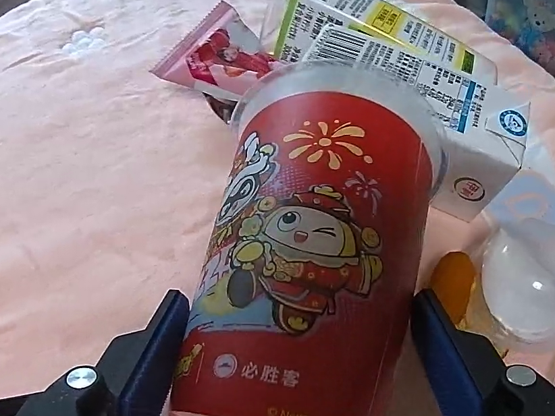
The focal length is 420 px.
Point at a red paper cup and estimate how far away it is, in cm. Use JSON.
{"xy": [300, 308], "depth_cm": 9.0}
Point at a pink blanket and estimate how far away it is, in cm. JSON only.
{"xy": [7, 210], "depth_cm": 20.5}
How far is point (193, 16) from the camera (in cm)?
32.3
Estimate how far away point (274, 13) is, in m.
0.219
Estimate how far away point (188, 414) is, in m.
0.084
